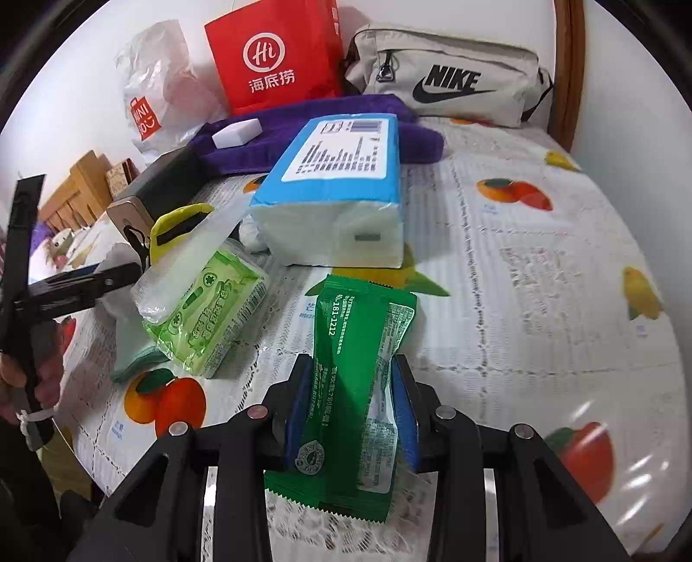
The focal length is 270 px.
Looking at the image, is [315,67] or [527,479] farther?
[315,67]

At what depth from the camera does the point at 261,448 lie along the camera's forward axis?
2.51 inches

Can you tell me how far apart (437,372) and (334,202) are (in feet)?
0.34

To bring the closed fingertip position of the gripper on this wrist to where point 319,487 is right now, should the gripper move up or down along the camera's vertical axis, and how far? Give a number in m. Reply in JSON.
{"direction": "down", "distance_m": 0.038}

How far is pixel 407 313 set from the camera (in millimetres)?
136

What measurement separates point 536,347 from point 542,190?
0.640ft

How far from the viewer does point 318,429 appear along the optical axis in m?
0.10

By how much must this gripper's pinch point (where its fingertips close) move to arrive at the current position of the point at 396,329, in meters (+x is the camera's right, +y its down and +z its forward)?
(0.021, -0.019, 0.002)

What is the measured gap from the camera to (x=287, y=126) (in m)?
0.38

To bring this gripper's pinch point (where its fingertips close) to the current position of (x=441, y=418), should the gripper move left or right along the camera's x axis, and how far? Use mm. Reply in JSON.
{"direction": "right", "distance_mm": 26}

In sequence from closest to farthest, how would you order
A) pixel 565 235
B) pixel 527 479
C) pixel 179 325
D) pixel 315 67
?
pixel 527 479, pixel 179 325, pixel 565 235, pixel 315 67

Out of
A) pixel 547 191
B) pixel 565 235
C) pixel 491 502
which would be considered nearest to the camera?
pixel 491 502

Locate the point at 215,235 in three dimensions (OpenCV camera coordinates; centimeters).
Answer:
(-7.7, -3.3, 13.4)

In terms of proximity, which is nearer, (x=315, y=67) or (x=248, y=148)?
(x=248, y=148)

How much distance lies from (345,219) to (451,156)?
0.21 metres

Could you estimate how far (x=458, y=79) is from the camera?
0.29m

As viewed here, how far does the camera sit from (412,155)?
251 millimetres

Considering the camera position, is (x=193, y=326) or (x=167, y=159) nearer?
(x=193, y=326)

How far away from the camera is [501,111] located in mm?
320

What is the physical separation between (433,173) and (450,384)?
210 mm

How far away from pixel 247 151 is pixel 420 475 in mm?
336

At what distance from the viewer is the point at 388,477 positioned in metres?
0.09

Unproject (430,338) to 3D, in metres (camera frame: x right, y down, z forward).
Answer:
(0.042, 0.024, 0.138)

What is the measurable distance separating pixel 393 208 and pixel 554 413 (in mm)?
140

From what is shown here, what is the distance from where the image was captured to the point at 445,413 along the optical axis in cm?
7.4

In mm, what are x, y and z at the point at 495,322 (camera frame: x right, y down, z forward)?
(83, 16, 137)

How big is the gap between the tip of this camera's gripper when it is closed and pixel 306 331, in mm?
37
